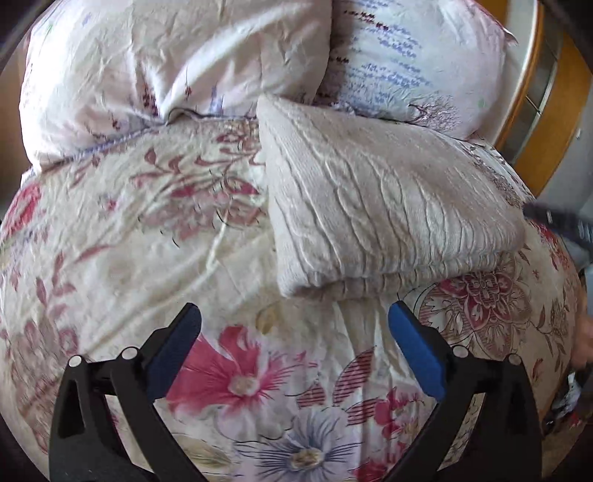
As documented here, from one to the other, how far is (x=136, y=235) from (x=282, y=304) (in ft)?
0.415

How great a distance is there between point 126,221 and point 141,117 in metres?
0.204

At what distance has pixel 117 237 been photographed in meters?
0.144

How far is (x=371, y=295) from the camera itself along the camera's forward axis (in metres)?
0.139

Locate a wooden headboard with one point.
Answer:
(524,92)

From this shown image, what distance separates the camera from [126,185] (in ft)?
0.590

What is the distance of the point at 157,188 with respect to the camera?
0.586ft

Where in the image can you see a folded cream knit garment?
(377, 207)

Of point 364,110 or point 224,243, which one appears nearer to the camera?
point 224,243

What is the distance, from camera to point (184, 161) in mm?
204

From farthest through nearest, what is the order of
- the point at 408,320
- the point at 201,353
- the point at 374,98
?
the point at 374,98 → the point at 201,353 → the point at 408,320

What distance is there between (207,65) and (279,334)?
11.69 inches

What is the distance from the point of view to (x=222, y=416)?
0.296 feet

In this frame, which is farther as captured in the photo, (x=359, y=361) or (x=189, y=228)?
(x=189, y=228)

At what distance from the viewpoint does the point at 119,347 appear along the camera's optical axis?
9.9cm

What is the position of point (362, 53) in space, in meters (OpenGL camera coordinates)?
(0.095, 0.274, -0.231)

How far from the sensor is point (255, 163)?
0.211 metres

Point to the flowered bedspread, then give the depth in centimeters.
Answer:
[148,241], 14.7 centimeters

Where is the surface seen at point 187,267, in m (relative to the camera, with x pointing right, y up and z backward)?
(-0.074, -0.016, -0.141)

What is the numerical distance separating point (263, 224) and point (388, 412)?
15.5 cm
